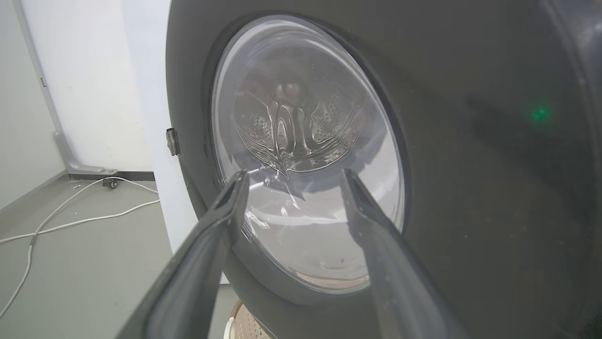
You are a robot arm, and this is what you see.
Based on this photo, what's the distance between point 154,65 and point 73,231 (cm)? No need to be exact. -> About 81 cm.
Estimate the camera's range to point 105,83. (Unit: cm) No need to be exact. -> About 88 cm.
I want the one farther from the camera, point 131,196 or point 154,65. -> Point 131,196.
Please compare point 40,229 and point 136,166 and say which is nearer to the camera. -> Point 40,229.
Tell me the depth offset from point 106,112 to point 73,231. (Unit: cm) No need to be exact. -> About -15 cm.
